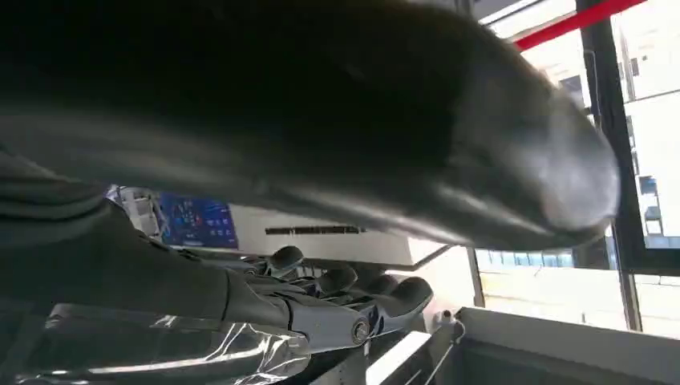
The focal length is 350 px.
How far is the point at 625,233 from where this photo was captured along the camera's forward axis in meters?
2.70

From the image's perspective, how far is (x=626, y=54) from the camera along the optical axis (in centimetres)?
253.8

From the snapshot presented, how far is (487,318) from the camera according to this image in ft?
10.69

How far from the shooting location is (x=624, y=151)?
2.59 m

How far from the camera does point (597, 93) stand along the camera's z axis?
2.63 meters

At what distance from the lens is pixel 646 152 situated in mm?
2538

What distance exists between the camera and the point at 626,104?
100.99 inches

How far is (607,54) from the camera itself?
2565mm

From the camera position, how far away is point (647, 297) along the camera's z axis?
2752 mm
